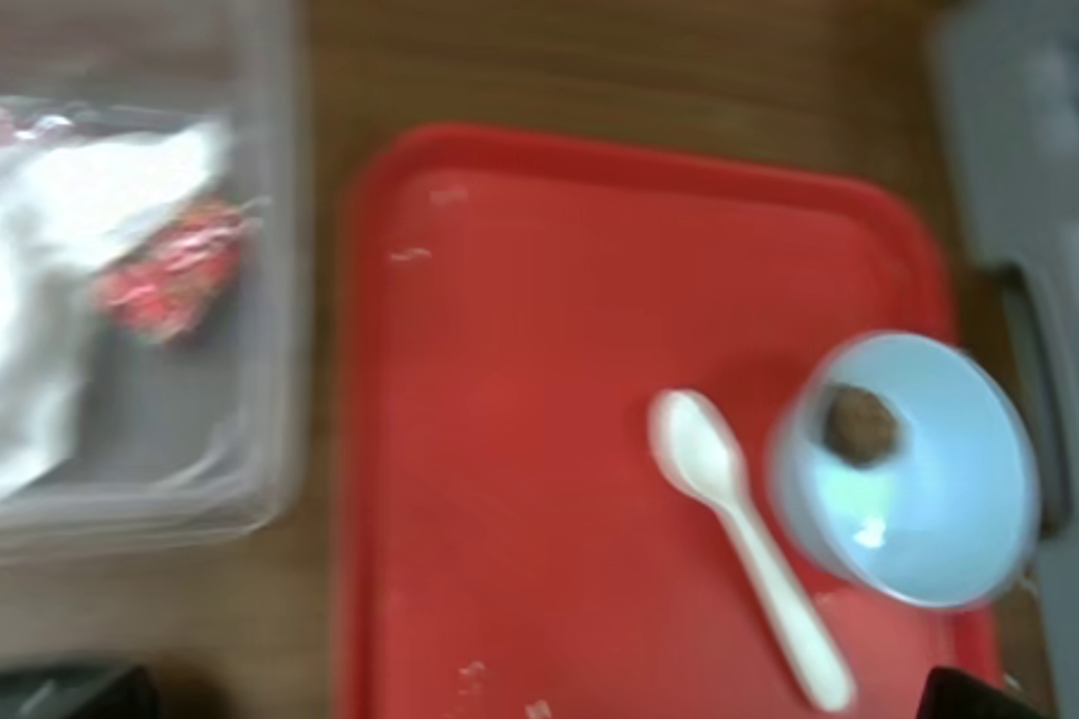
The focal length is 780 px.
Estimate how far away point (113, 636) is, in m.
0.280
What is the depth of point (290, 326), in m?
0.316
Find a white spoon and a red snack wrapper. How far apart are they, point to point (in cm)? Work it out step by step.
White spoon: at (695, 445), depth ≈ 34.7 cm
Red snack wrapper: at (158, 290), depth ≈ 29.1 cm
Gap across the image ≈ 22.1 cm
Depth gap = 34.7 − 29.1 = 5.6 cm
Total distance = √(gap across the image² + depth gap²) = √(22.1² + 5.6²) = 22.8 cm
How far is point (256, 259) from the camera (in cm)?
31.4
